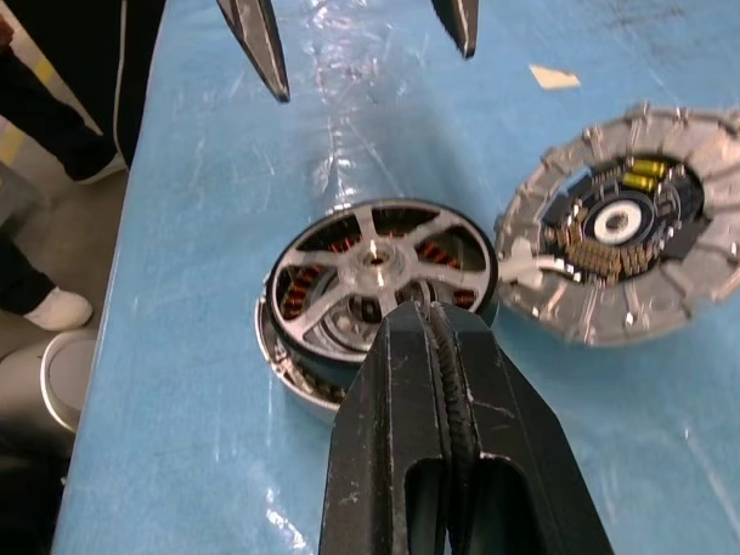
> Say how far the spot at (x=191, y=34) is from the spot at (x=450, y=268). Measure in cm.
31.2
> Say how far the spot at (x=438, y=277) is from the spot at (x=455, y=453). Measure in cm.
11.3
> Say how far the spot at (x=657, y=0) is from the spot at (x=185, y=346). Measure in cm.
37.6
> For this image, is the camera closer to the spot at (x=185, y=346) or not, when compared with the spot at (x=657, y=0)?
Yes.
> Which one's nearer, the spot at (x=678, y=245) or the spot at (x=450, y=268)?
spot at (x=678, y=245)
